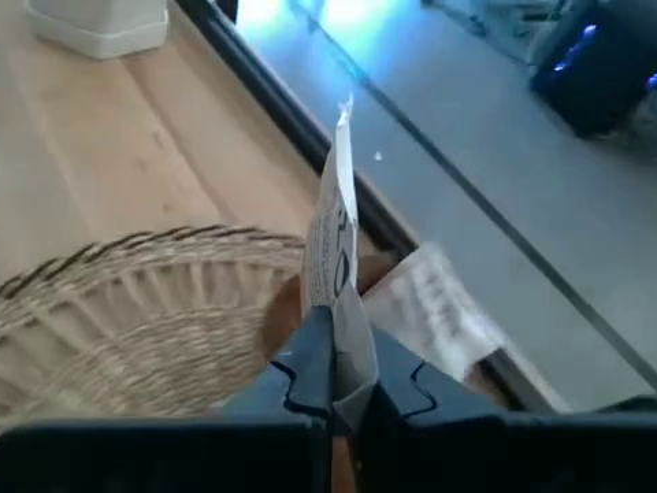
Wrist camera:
Could you tell me how far apart the spot at (605,59) and the spot at (426,306) really are in mm? Reply in plain English. It comes to 2556 mm.
depth of the spot at (386,323)
I need it in mm. Reply in plain English. Depth: 249 mm.
what is distance of the spot at (605,59) to the camera
I need it in mm. Reply in plain English. Roughly 2237 mm from the viewpoint.
So how far away from us is the spot at (55,380) in this picture in mm? Reply in plain English. The spot at (55,380) sits about 222 mm away.
